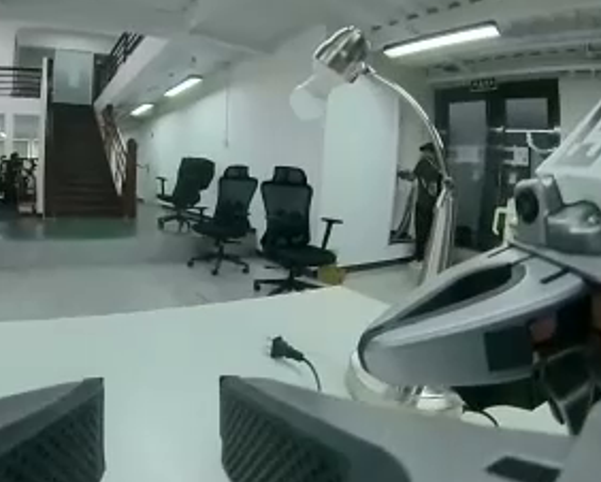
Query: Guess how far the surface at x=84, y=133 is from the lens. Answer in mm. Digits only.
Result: 4322
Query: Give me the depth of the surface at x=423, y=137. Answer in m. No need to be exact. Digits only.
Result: 4.66
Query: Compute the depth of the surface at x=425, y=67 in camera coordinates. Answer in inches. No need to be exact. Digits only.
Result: 171
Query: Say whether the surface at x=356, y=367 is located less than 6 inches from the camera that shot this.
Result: no
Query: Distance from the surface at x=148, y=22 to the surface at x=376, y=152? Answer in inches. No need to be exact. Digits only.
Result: 115
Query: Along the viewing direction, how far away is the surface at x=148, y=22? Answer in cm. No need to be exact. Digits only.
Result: 260
